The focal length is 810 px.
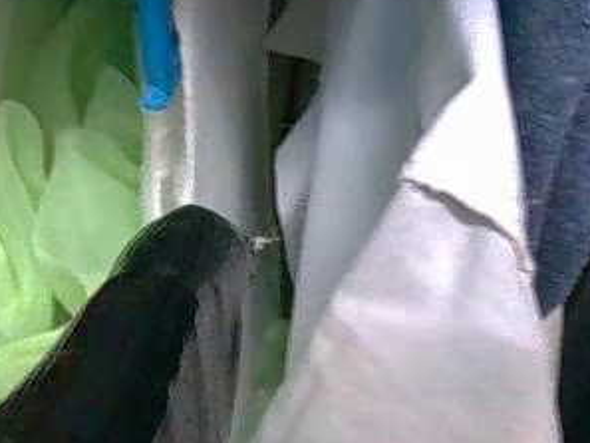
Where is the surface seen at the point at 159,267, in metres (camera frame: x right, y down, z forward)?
(-0.013, 0.005, 0.081)

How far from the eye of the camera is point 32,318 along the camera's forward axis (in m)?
0.254

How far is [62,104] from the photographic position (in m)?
0.263

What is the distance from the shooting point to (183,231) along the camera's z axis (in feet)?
0.305

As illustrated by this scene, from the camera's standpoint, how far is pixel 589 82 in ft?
0.523

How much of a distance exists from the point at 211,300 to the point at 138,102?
0.195m

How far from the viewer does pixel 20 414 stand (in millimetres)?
66

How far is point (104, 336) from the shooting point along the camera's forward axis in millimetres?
72

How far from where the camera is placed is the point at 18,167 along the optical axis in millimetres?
251

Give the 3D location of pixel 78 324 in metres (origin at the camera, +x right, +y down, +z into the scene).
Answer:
(-0.020, 0.009, 0.076)

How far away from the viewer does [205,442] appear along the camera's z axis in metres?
0.080

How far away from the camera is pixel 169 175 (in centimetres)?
24.2

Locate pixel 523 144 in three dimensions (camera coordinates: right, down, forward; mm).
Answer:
(46, -15, 158)
